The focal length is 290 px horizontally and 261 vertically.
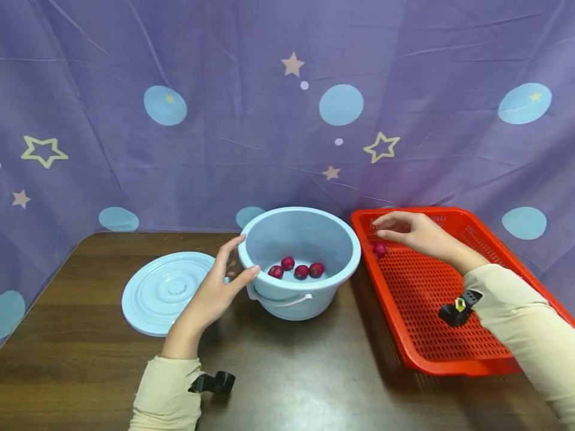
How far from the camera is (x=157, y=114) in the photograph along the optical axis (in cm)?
49.4

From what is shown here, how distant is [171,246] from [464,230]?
25.32 inches

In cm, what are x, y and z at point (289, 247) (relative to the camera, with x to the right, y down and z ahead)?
(0.3, 7.2, 58.5)

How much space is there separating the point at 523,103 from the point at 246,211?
21.98 inches

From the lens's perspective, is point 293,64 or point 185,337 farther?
point 293,64

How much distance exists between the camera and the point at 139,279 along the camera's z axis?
1.764 feet

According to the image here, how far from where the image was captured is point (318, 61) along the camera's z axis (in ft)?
1.450

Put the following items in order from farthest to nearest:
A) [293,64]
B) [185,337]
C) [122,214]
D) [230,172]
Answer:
[122,214]
[230,172]
[293,64]
[185,337]

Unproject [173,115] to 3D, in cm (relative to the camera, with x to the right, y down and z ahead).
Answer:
(-20.0, -19.5, 49.7)

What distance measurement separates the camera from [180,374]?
33.0 cm

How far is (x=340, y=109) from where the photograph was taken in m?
0.482

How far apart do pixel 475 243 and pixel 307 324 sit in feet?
1.282

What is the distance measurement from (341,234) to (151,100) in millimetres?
410

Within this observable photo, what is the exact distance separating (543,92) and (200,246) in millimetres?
713

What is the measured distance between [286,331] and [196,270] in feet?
0.726

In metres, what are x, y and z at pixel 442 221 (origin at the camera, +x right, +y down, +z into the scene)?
(0.340, 0.014, 0.633)

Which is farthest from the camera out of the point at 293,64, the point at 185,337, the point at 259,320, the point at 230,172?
the point at 230,172

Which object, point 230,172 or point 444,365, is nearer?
point 444,365

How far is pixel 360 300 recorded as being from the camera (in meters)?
0.548

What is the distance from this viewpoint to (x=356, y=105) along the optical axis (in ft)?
1.564

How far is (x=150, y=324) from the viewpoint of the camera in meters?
0.493

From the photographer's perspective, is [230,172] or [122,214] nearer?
[230,172]

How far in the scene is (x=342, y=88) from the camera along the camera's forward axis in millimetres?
460
